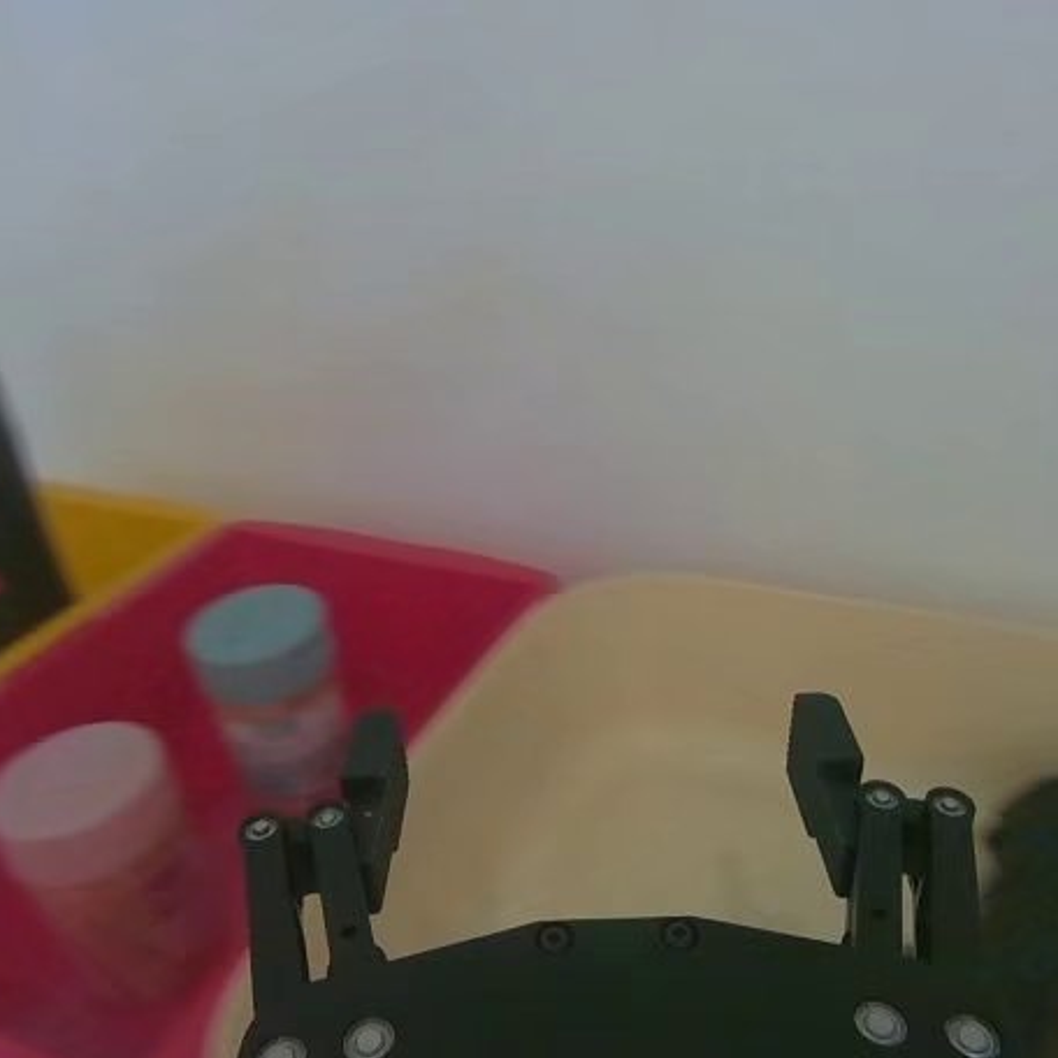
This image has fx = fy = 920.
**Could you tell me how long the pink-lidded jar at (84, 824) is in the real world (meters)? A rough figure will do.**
Somewhere around 0.09 metres.

